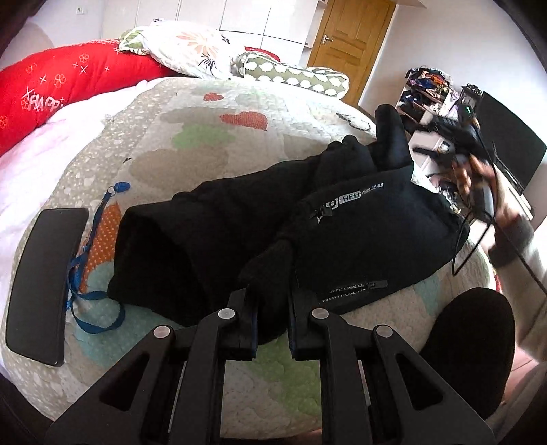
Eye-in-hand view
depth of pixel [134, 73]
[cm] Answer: Close to 41.9 centimeters.
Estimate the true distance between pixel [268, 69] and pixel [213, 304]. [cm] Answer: That's roughly 72.1 centimeters.
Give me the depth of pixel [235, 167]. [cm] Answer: The camera is 25.0 centimeters from pixel [235, 167].
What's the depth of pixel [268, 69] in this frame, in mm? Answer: Around 568 millimeters.
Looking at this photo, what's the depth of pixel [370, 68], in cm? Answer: Roughly 224.2 centimeters.
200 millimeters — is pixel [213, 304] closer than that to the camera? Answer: Yes
